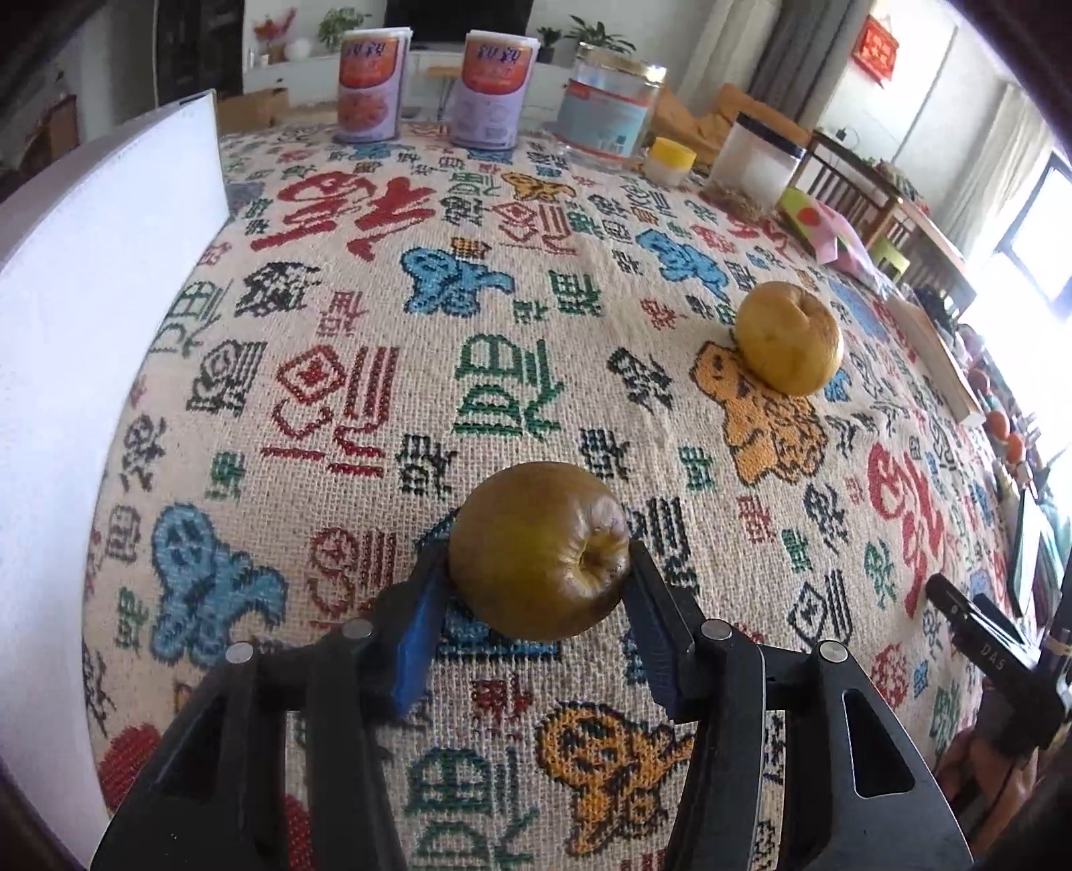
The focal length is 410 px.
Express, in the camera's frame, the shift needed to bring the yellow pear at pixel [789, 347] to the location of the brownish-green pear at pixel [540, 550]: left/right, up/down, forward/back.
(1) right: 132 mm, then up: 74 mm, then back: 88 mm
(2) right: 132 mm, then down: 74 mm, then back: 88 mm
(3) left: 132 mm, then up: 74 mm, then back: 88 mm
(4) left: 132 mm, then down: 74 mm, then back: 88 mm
4
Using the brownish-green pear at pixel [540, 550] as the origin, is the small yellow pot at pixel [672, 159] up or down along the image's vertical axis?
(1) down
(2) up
2
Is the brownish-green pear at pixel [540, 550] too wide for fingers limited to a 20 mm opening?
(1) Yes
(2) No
1
